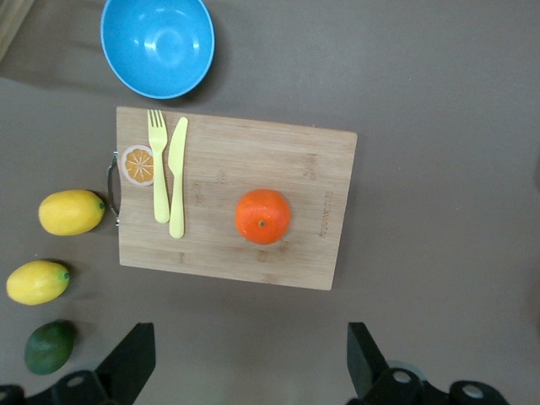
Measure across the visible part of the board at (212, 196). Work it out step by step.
True span ≈ 32.2 cm
Endpoints: (121, 185), (345, 212)
Apparent span = √((345 - 121)² + (212 - 185)²) = 226 px
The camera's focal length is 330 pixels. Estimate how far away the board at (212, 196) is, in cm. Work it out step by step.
Distance from the camera = focal length × true span / apparent span = 330 × 32.2 / 226 = 47.0 cm
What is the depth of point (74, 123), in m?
0.459
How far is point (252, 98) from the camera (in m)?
0.441
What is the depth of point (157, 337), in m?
0.541
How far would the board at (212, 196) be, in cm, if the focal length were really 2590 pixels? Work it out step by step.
Distance from the camera = focal length × true span / apparent span = 2590 × 32.2 / 226 = 369.0 cm
